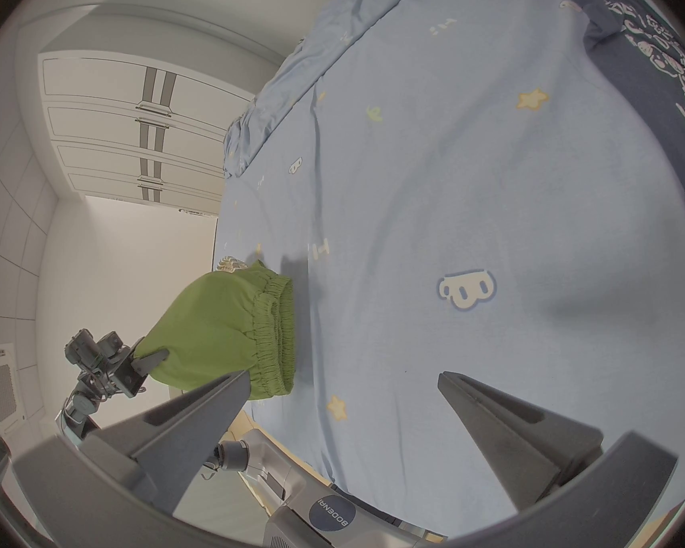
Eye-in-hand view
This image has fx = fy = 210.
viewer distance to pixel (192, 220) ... 2.37 metres
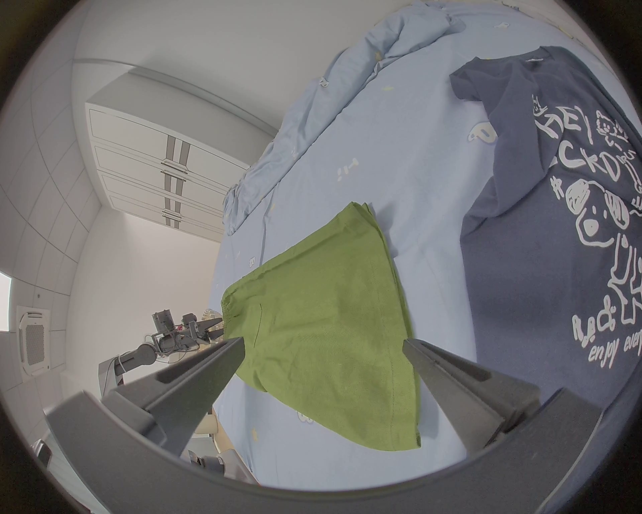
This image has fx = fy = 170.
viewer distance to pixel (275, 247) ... 0.42 metres
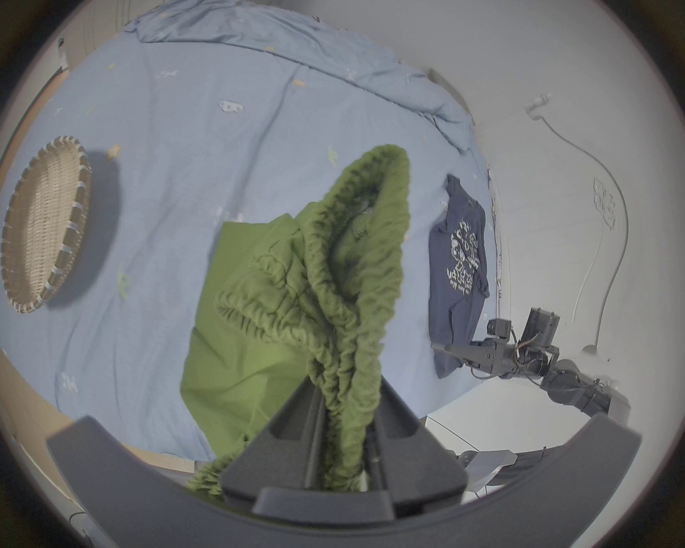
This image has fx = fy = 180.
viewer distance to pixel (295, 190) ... 0.29 metres
